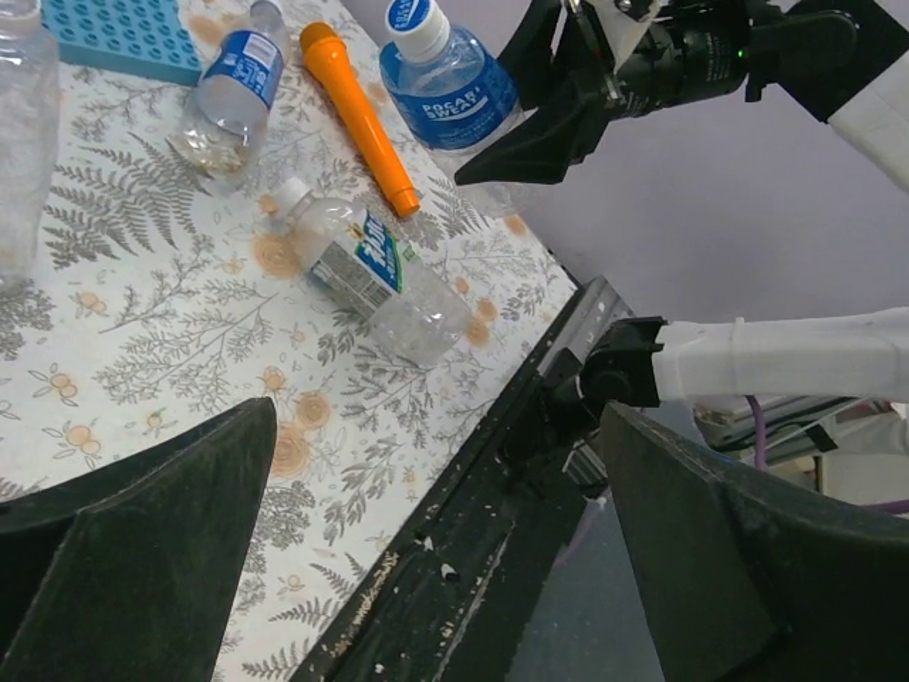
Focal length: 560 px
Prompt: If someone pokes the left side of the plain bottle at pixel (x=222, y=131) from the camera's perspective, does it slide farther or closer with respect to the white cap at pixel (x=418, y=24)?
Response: Closer.

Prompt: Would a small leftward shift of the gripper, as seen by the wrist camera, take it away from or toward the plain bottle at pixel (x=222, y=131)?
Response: Toward.

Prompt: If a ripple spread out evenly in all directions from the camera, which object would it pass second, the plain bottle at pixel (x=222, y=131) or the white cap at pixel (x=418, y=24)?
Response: The plain bottle.

